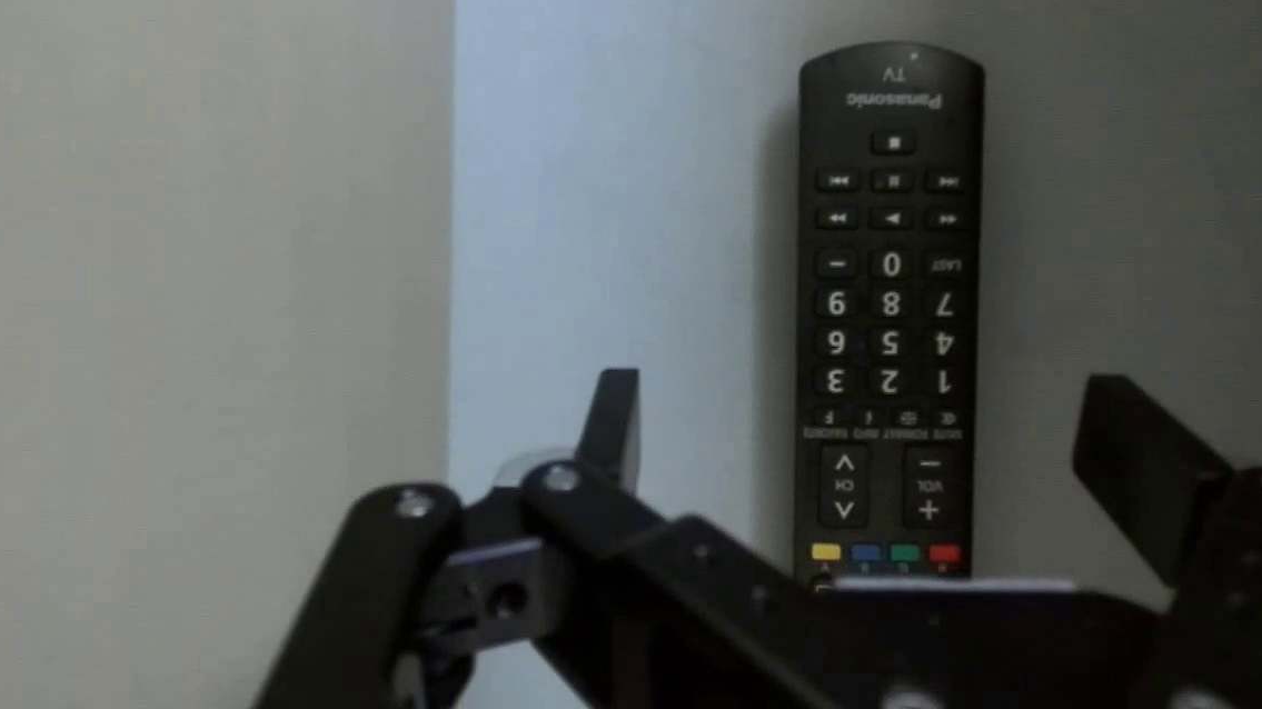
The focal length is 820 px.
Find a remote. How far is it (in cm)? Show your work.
Pixel: (893, 93)
Edge pixels: (798, 314), (976, 319)
Span in the image = sqrt((976 - 798)**2 + (319 - 314)**2) = 178 px
Actual span ~ 4.9 cm
Distance from the camera = focal length * actual span / span in the image = 820 * 4.9 / 178 = 22.6 cm
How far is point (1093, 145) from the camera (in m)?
0.242
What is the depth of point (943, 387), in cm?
22.5
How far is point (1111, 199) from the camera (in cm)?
24.3
